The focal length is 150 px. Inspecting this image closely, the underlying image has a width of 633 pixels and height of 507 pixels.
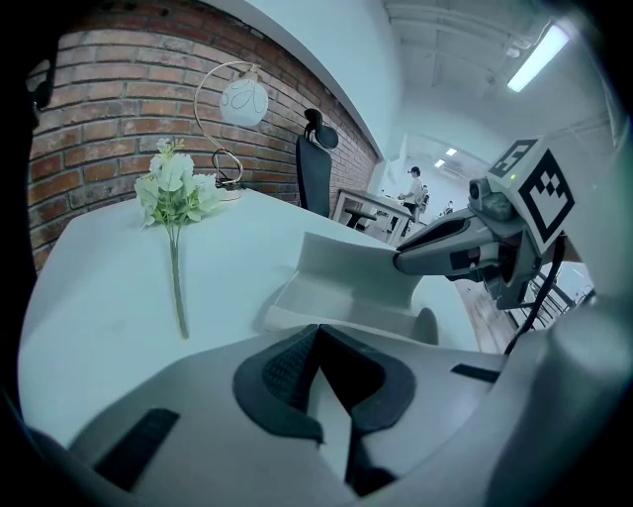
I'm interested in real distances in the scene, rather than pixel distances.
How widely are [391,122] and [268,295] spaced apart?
2.770 m

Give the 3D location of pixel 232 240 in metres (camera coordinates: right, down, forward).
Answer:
(-0.131, -0.022, 0.208)

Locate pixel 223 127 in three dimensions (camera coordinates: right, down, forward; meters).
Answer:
(-0.364, -0.483, 0.407)

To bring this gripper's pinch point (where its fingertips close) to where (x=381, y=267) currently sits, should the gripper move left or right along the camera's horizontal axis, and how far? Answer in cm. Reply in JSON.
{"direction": "right", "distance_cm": 6.1}

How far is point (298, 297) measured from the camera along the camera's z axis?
15.2 centimetres

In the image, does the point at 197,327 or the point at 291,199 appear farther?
the point at 291,199

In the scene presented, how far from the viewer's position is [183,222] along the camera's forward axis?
0.209 m

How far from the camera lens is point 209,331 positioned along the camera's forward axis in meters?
0.093

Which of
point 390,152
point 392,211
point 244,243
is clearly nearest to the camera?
point 244,243

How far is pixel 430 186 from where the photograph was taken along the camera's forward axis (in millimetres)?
3859

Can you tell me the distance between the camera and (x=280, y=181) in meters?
0.809

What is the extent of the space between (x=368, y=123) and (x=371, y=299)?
165.6 centimetres

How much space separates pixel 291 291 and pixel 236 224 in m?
0.184

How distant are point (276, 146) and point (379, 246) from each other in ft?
2.387

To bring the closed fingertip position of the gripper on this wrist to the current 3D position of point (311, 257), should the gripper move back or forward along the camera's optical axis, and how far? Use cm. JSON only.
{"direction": "forward", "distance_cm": 6.2}

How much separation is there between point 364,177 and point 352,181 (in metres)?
0.506

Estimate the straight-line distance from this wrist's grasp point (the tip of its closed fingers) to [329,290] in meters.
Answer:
0.059

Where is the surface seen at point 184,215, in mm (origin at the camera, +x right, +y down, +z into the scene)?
(-226, -66, 198)

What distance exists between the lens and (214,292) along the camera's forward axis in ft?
0.407

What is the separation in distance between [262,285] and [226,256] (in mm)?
69

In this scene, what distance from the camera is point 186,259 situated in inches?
5.76

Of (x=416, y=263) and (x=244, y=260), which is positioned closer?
(x=416, y=263)

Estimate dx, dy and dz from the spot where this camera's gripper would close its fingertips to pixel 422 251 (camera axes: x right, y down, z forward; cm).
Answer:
(9.2, -5.7, 1.8)

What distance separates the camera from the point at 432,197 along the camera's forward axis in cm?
393.5

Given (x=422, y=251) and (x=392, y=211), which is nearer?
(x=422, y=251)

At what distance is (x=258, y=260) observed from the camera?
183 mm

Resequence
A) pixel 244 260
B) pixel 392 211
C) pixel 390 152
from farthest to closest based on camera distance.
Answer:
pixel 390 152
pixel 392 211
pixel 244 260
